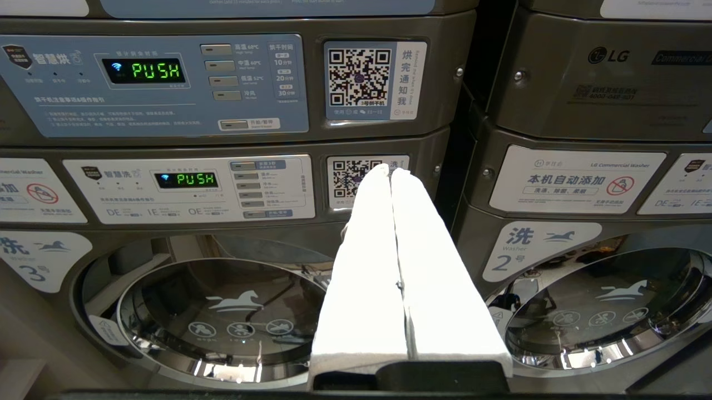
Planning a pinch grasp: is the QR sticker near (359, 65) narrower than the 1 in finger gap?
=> No.
